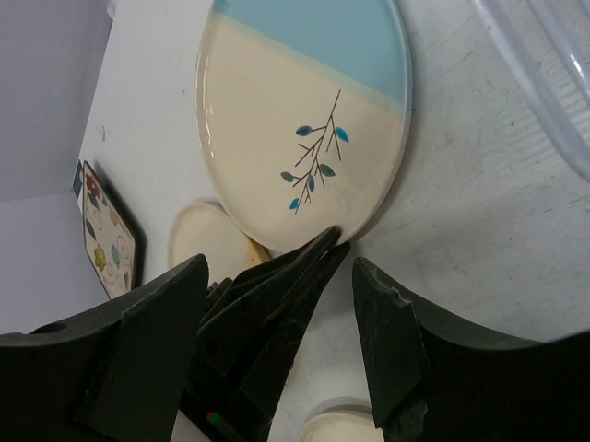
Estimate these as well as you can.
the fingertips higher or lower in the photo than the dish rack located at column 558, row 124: lower
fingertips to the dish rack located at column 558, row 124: 13.1 centimetres
